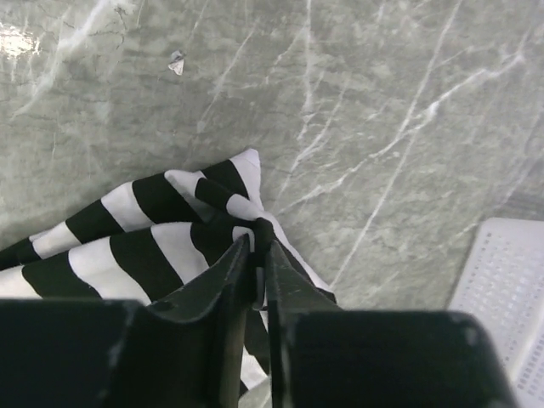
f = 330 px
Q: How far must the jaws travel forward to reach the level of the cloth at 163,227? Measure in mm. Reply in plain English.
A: Counting only the direction the gripper points, the cloth at 163,227 is ahead of the jaw tips by 23 mm.
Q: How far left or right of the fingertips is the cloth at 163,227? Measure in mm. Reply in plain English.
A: With respect to the gripper tips, the lateral displacement of the cloth at 163,227 is 52 mm to the left.
